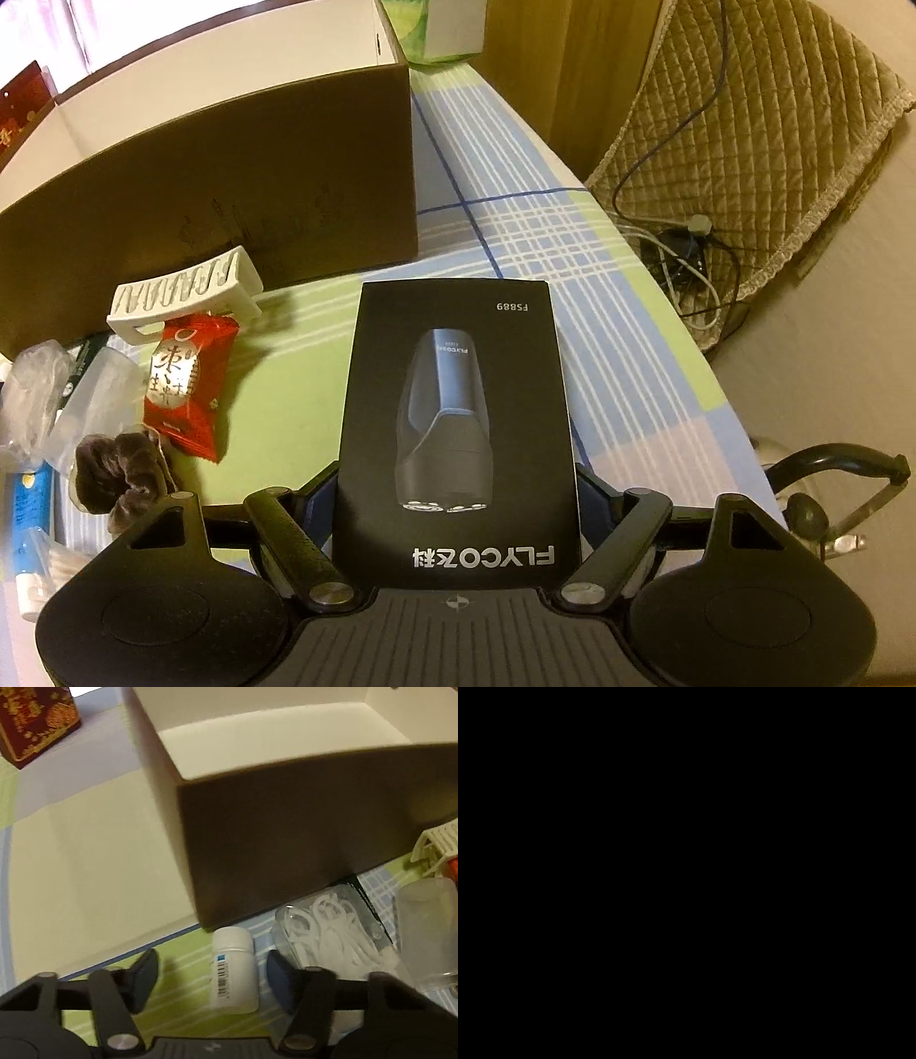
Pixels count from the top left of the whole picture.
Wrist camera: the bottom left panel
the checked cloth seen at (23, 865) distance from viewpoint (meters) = 0.216
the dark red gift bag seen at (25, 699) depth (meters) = 0.234
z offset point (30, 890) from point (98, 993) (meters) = 0.123
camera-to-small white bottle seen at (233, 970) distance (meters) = 0.154
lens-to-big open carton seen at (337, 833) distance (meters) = 0.147
